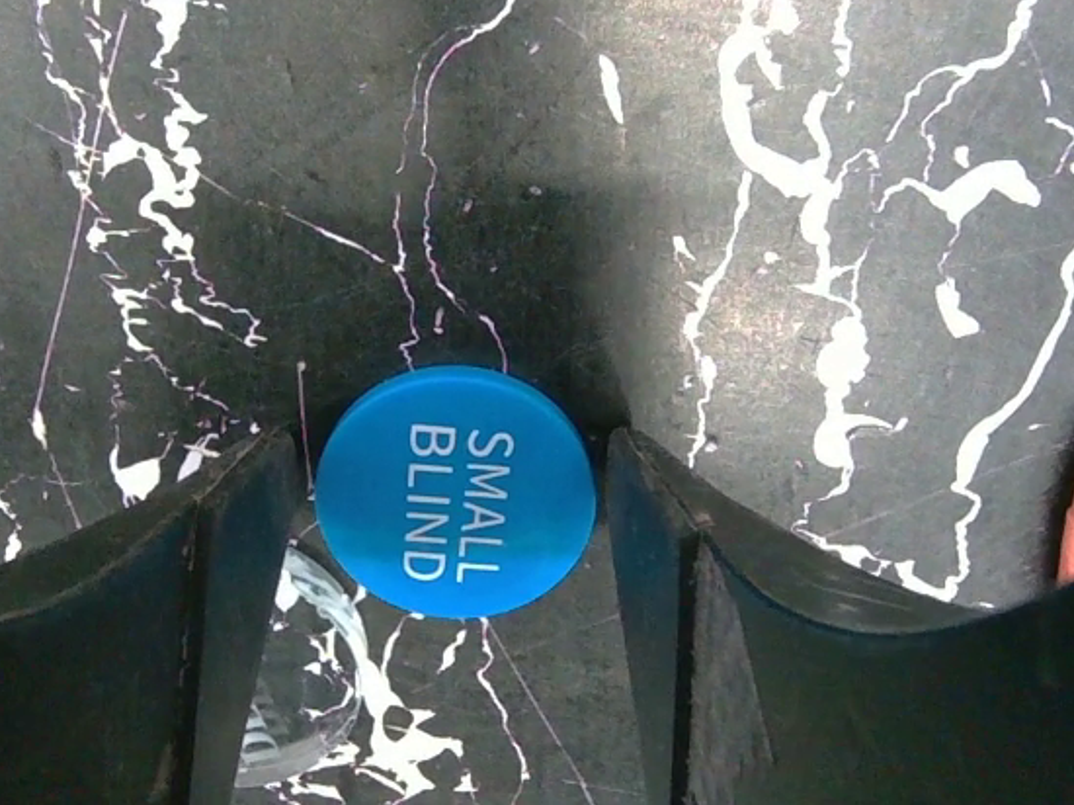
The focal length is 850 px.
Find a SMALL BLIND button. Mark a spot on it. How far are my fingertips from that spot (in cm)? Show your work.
Where the fingertips would meet: pixel (444, 449), depth ≈ 14.9 cm
SMALL BLIND button: pixel (455, 491), depth ≈ 14.2 cm
Ahead = object depth - fingertip depth = 14.2 - 14.9 = -0.7 cm
Right of the fingertips ≈ 0.2 cm
Down from the fingertips ≈ 0.6 cm
Distance = √(ahead² + right² + down²) = √((-0.7)² + 0.2² + 0.6²) = 0.9 cm
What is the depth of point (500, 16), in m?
0.125
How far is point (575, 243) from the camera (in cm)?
13.8
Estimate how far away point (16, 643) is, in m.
0.063
